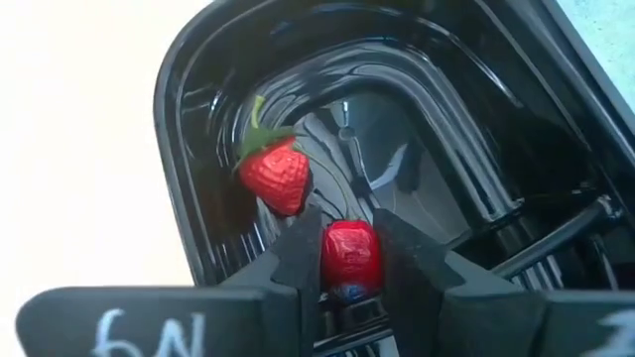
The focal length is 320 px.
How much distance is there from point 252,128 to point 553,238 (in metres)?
0.122

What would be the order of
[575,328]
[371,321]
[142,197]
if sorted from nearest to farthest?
[575,328] < [371,321] < [142,197]

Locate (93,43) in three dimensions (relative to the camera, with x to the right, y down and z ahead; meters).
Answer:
(-0.121, -0.073, 0.172)

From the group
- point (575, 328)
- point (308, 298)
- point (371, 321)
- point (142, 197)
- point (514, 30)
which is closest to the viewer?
point (575, 328)

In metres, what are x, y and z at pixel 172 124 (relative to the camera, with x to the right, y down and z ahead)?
(-0.051, -0.019, 0.113)

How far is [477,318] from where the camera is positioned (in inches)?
1.92

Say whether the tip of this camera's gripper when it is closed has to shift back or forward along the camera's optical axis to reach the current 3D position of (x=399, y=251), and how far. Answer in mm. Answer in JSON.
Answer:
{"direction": "back", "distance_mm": 30}

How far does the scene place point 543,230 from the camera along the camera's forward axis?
0.123 m

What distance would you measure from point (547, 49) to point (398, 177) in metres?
0.077

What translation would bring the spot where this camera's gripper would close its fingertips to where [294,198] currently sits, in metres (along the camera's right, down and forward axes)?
(-0.021, -0.010, 0.027)

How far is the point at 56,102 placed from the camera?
0.542 feet

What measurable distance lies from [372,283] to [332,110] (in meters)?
0.091

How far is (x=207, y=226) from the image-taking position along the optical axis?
112mm

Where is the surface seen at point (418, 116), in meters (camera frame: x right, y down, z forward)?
(0.048, -0.030, 0.156)

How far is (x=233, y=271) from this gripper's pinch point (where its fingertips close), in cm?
4.4

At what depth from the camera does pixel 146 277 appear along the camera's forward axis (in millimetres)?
145

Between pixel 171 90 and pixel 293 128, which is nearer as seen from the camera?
pixel 171 90

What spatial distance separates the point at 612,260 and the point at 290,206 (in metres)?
0.120

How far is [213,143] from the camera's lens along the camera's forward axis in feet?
0.438

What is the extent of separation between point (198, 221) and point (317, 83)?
0.278 feet

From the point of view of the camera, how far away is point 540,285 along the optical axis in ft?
0.422

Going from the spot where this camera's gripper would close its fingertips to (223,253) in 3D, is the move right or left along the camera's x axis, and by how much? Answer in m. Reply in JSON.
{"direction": "left", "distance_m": 0.044}

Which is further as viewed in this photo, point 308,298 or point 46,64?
point 46,64

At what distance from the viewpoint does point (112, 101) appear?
0.164 m

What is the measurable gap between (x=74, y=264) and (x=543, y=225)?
0.666 feet

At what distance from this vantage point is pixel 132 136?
0.160 m
